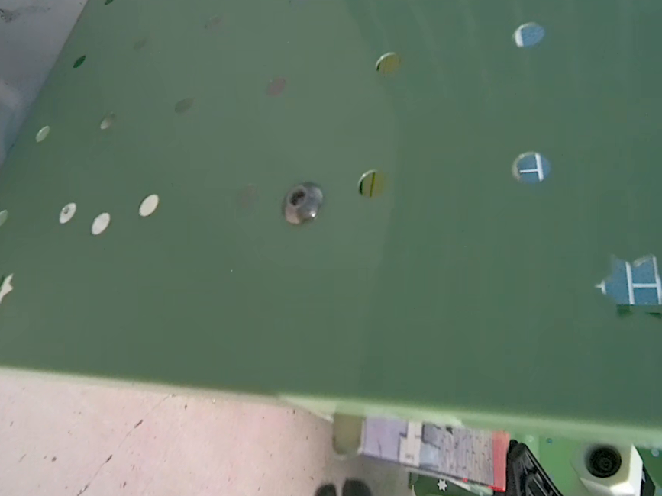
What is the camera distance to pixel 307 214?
0.347 ft

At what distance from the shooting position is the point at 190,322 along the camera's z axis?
108 millimetres

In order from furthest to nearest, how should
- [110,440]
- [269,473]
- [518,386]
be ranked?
[269,473], [110,440], [518,386]

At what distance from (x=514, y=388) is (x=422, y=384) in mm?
14

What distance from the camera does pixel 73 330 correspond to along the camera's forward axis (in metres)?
0.12

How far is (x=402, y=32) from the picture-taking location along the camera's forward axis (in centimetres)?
11.8

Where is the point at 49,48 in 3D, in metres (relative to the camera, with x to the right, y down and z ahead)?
(-0.104, -0.069, 0.187)

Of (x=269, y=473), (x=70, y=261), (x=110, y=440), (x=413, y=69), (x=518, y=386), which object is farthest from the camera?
(x=269, y=473)

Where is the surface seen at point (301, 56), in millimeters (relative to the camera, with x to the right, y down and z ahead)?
(-8, -46, 130)

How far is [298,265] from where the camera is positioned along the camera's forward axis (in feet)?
0.33

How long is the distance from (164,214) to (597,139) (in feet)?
0.31

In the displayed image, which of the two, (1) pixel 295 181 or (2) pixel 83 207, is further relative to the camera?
(2) pixel 83 207

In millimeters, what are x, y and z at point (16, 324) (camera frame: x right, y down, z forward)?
(-79, 17, 132)

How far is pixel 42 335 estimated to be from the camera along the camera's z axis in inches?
4.97

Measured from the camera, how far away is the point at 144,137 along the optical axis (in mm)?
143

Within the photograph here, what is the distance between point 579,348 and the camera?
0.07 metres

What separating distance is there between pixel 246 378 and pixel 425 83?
67mm

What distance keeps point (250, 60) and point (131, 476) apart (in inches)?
6.65

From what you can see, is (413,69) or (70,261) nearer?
(413,69)

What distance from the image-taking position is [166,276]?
11.6 cm

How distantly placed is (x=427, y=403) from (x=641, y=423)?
2.9cm

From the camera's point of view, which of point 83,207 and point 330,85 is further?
point 83,207
